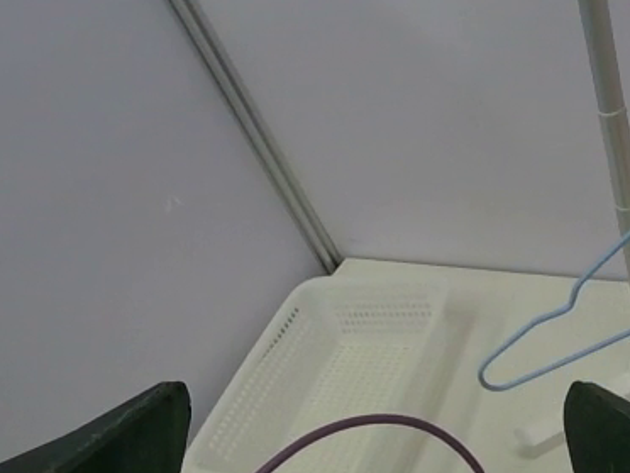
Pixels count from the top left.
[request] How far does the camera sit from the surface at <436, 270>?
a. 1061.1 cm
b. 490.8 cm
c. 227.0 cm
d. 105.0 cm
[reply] d
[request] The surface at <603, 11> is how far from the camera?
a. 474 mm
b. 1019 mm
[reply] a
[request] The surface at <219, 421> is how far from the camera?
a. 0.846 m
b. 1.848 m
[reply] a
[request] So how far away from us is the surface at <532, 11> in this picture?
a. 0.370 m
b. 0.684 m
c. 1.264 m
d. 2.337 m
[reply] b
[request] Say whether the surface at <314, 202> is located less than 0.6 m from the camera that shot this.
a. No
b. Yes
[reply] a
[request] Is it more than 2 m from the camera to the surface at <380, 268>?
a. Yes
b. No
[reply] b
